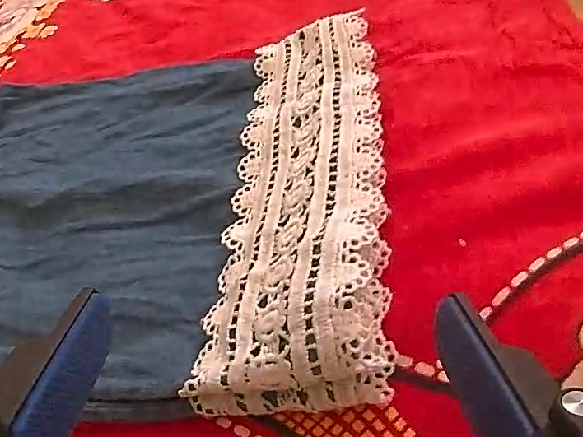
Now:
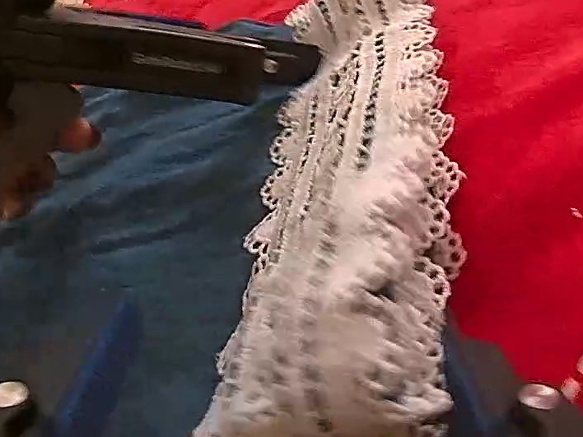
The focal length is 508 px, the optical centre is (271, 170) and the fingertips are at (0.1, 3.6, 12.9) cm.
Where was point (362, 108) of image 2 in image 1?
[326, 159]
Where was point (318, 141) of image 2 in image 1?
[283, 172]
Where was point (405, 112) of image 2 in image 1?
[361, 170]
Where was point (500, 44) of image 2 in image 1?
[426, 120]
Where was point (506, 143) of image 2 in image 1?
[421, 192]
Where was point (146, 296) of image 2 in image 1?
[134, 270]
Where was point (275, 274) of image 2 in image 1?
[260, 269]
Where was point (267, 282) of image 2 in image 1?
[254, 274]
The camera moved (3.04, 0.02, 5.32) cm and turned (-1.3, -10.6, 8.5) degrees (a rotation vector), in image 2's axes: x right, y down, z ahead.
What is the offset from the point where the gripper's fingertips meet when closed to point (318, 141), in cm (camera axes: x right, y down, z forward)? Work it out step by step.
Match in image 1: (283, 172)
Lens distortion: small
Corrected for the turn = (283, 172) rotated by (1.3, 10.6, -8.5) degrees = (378, 151)
Parallax in x = 378 - 318 = 60 px
Pixels from centre = 378 - 271 = 107 px
Depth = (focal length * move right - pixels from centre * move ahead) / parallax = (508 * 3.04 - 107 * 5.32) / 60 = (1544.32 - 569.24) / 60 = 975.08 / 60 = 16.3 cm
Right of the camera = (x - centre x) * depth / focal length = (318 - 271) * 16.3 / 508 = 1.5 cm
Down from the camera = (y - centre y) * depth / focal length = (141 - 170) * 16.3 / 508 = -0.9 cm
Offset = (right, down, depth) - fingertips = (1.5, -0.9, 16.3) - (0.1, 3.6, 12.9) = (1.4, -4.5, 3.4) cm
Between the fingers? no
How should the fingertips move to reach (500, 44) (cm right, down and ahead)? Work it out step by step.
Match in image 1: (426, 120)
Lens distortion: too large to triangulate
Depth by eye: about 15.6 cm
Right of the camera: about 7.8 cm
Down from the camera: about -4.3 cm
Offset = (right, down, depth) - fingertips = (7.8, -4.3, 15.6) - (0.1, 3.6, 12.9) = (7.7, -7.9, 2.7) cm
Between the fingers? no
